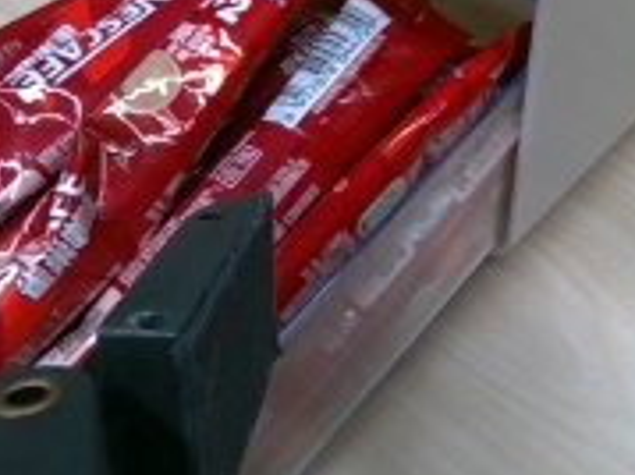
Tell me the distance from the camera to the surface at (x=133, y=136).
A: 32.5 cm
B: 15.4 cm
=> B
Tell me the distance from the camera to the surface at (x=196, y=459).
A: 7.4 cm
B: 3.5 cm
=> A
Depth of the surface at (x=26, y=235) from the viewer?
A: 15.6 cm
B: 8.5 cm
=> A
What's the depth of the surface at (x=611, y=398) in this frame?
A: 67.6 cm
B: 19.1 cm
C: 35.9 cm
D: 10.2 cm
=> B
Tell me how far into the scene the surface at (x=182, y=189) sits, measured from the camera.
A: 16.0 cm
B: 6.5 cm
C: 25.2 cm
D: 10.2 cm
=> A
